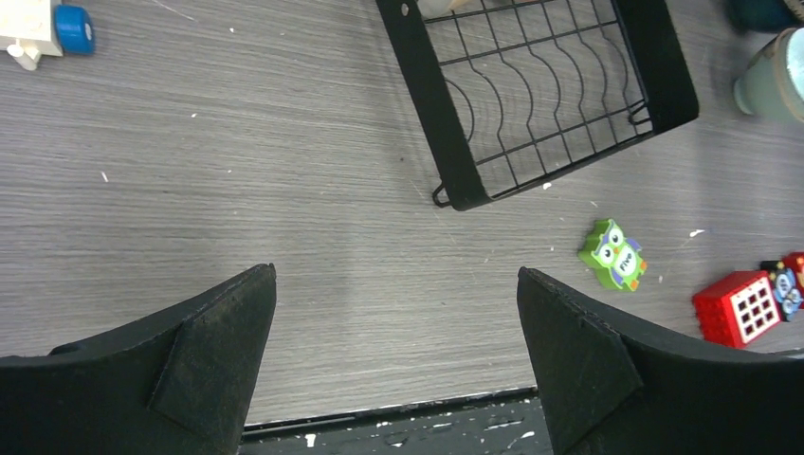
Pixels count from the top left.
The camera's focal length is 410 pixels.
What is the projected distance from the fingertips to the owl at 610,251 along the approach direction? 16.2 centimeters
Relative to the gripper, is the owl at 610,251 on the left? Nope
